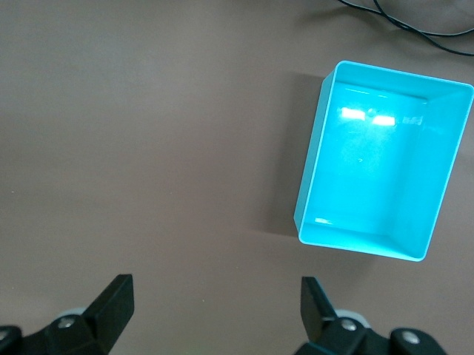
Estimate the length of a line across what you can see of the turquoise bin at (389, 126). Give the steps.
Actual span: about 31.9 cm
Edge pixels: (363, 251), (401, 72)
Apparent span = sqrt((401 - 363)^2 + (251 - 72)^2) = 183 px
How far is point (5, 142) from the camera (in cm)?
58.3
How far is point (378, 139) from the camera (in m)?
0.587
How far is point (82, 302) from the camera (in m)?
0.644
